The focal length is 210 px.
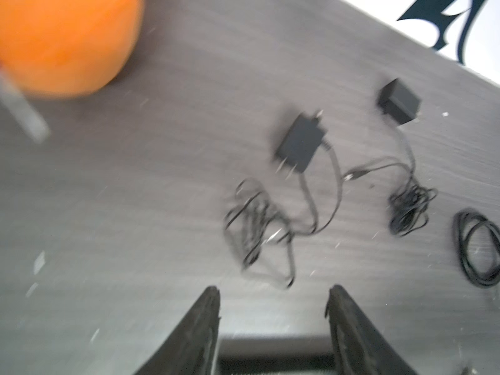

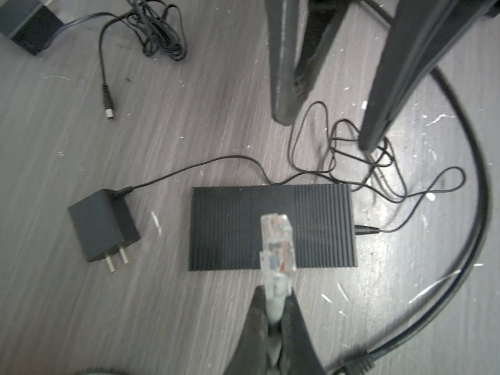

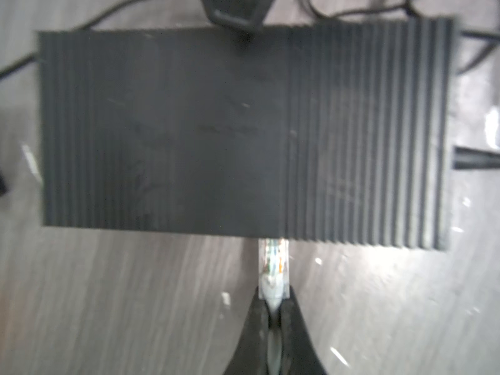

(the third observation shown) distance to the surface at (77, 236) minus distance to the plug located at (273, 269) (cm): 3.8
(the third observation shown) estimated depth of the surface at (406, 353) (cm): 8.9
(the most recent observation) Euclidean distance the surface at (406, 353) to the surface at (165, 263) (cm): 11.8
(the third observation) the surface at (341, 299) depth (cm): 9.3
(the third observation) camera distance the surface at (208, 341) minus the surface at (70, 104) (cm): 2.1
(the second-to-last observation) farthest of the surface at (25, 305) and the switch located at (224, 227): surface at (25, 305)
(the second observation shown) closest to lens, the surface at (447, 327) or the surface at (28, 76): surface at (447, 327)
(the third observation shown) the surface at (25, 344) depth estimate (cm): 12.9
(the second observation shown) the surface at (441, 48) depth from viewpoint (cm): 6.7
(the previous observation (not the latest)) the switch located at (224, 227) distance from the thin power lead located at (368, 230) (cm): 12.6
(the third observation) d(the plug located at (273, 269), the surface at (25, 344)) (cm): 14.6
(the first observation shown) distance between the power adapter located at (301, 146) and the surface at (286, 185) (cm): 4.3
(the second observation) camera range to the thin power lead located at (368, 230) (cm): 17.9
